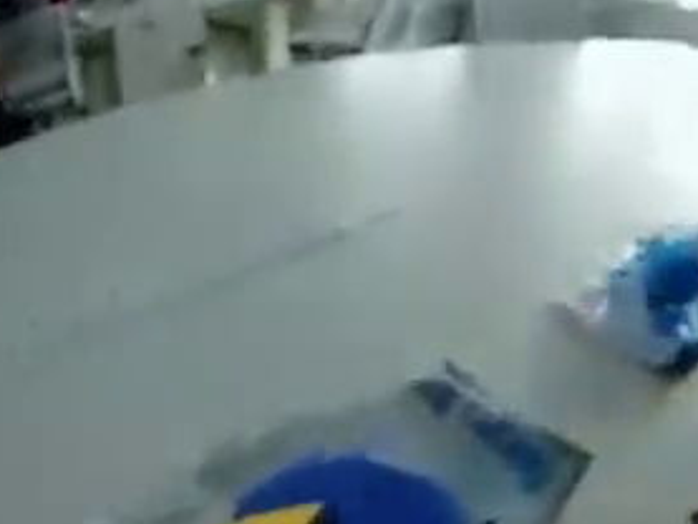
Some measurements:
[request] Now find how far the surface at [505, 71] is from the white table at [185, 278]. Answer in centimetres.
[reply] about 75.6 centimetres
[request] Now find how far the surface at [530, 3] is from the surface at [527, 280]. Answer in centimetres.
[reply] about 124.4 centimetres
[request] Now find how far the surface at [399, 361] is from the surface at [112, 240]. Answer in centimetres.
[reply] about 29.7 centimetres
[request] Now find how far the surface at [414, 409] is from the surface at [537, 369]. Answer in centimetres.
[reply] about 8.3 centimetres
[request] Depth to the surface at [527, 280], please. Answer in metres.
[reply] about 0.361 metres
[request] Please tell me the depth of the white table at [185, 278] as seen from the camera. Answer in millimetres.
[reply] about 392 millimetres
